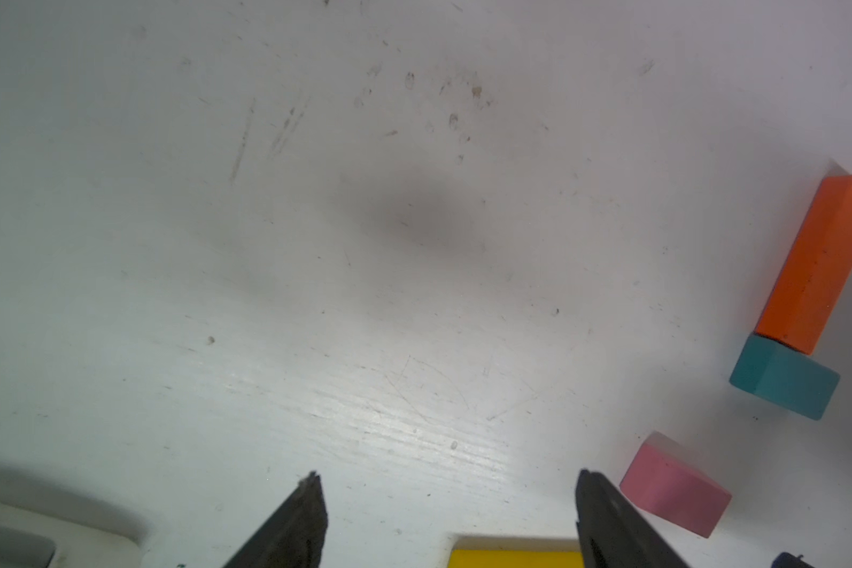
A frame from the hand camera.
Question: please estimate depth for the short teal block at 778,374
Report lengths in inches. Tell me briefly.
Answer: The short teal block at 778,374 has a depth from the camera of 7.7 in.

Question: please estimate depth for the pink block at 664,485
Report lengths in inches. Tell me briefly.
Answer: The pink block at 664,485 has a depth from the camera of 7.5 in.

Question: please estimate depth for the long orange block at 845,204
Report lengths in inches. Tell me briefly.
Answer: The long orange block at 845,204 has a depth from the camera of 7.4 in.

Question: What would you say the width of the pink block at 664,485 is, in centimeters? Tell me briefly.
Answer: The breadth of the pink block at 664,485 is about 3.1 cm.

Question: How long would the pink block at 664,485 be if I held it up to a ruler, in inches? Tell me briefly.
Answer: The real-world length of the pink block at 664,485 comes to approximately 2.3 in.

